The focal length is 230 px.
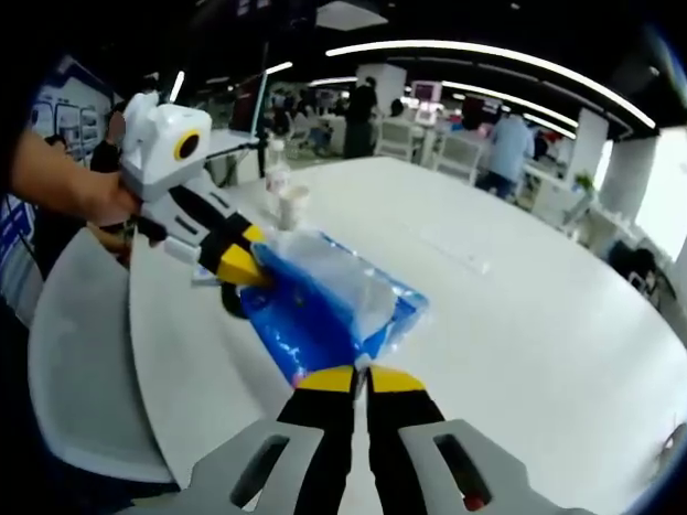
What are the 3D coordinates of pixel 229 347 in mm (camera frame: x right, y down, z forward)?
(-148, 115, 260)

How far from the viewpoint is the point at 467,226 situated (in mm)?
553

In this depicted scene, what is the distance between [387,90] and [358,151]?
2.430m

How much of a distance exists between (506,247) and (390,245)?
1.032ft

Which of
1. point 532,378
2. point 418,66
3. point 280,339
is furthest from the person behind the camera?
point 418,66

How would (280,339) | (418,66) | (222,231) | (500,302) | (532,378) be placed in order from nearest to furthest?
(280,339) → (222,231) → (532,378) → (500,302) → (418,66)

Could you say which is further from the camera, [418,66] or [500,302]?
[418,66]

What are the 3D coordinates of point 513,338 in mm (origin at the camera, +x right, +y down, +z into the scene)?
(261, 124, 276)

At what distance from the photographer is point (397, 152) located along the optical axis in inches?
111.34

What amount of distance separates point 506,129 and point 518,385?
2.598m

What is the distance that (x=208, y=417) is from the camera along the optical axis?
18.1 centimetres

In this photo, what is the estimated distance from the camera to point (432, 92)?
2578mm

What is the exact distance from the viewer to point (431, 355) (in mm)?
264

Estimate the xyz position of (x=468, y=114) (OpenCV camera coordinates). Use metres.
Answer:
(1.677, -2.001, 2.437)

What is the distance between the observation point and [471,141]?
196.3cm

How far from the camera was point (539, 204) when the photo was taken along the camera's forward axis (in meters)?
2.043

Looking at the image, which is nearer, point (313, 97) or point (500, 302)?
point (500, 302)

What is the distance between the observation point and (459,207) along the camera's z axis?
0.654 metres

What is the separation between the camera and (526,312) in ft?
1.032

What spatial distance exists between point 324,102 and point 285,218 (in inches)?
203.34

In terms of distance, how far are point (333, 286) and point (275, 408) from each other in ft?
0.554

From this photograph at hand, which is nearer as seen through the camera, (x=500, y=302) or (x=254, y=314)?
(x=254, y=314)

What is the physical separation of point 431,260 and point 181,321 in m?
0.449
